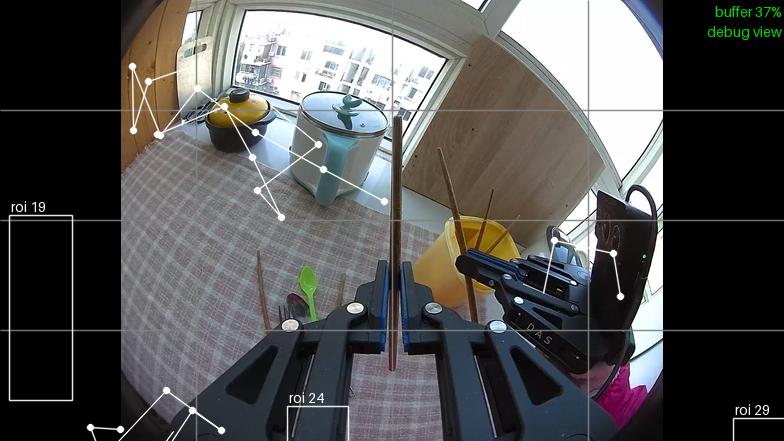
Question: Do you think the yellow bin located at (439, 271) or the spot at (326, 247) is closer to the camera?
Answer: The yellow bin located at (439, 271).

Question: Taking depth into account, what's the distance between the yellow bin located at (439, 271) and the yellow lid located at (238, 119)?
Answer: 459 mm.

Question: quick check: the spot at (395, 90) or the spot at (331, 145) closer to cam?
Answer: The spot at (331, 145).

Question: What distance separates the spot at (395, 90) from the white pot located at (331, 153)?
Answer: 329 mm.

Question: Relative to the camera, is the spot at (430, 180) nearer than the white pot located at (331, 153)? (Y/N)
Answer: N.

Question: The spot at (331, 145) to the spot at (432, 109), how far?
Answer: 283 mm.

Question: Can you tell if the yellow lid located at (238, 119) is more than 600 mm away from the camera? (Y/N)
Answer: N.

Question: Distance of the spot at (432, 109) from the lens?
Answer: 439 mm.

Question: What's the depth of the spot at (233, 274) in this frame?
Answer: 227 mm.

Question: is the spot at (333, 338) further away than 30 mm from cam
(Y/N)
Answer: Y.

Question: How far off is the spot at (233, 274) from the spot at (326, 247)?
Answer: 161 mm.

